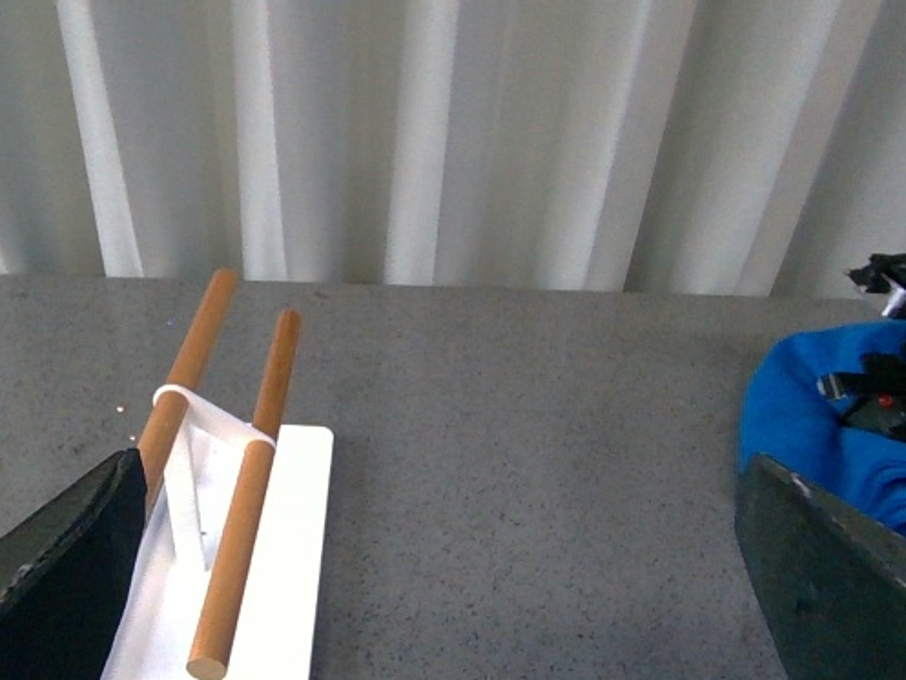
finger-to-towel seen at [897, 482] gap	45.0cm
